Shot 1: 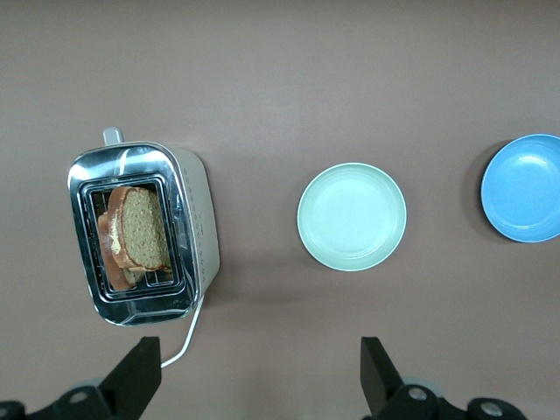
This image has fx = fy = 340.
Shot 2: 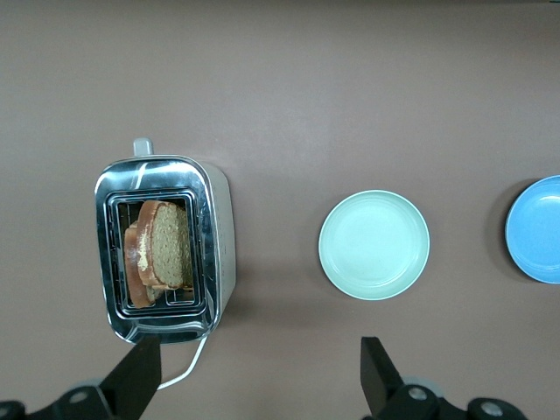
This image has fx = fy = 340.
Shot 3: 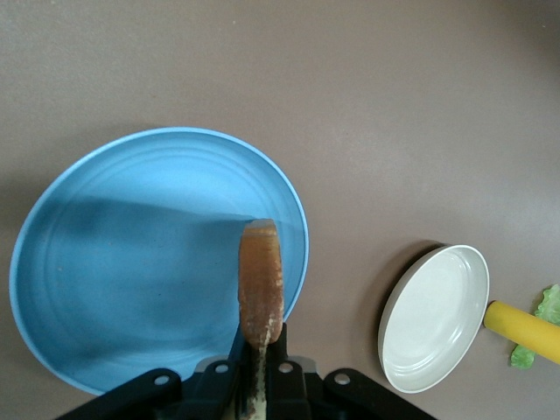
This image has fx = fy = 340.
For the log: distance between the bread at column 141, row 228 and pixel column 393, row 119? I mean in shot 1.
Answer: Roughly 465 millimeters.
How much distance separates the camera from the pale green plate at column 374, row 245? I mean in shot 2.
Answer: Maybe 621 millimeters.
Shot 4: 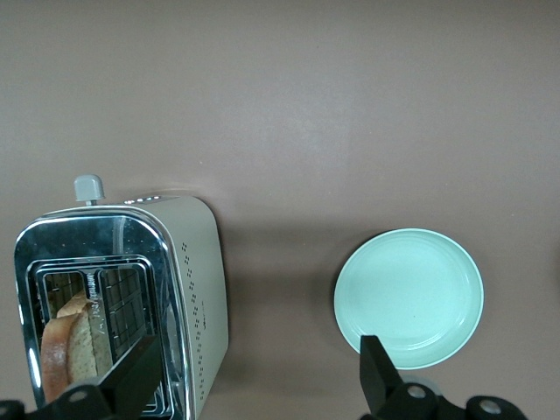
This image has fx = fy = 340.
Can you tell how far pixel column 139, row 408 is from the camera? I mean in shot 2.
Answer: Around 129 millimeters.
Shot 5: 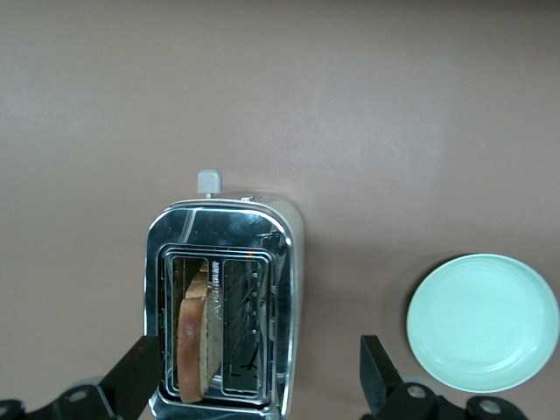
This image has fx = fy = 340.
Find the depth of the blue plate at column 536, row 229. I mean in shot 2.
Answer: Approximately 619 millimeters.
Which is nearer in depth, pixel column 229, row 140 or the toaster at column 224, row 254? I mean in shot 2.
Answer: the toaster at column 224, row 254
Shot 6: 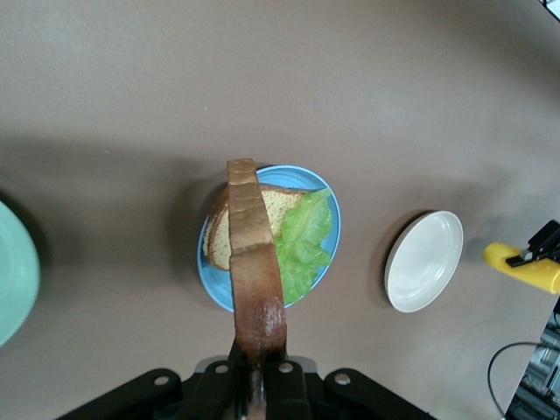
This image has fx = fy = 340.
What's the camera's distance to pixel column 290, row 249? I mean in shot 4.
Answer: Approximately 478 millimeters.
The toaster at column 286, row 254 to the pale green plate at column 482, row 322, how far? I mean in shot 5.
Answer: Around 345 millimeters, point to point.
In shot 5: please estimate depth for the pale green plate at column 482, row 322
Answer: It's about 481 millimeters away.
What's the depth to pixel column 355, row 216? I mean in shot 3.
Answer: That's 340 millimeters.
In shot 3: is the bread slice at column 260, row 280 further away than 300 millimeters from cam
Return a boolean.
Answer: False
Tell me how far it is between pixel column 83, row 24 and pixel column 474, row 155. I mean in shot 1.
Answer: Estimated: 742 millimeters.
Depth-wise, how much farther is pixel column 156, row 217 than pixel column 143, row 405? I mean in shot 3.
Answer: 139 millimeters farther.
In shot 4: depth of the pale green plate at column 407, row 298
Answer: About 473 millimeters.
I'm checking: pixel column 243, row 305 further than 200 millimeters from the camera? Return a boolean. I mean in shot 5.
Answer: True
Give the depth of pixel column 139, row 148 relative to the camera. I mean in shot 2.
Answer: Around 473 millimeters.
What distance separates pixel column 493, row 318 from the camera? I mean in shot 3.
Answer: 518 millimeters or so.
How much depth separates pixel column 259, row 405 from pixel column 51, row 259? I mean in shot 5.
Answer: Looks like 211 millimeters.
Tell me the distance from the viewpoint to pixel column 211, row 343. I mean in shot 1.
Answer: Approximately 668 millimeters.
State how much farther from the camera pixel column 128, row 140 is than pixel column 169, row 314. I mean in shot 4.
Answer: 165 millimeters farther.
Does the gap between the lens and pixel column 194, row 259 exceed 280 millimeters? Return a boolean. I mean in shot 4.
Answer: True
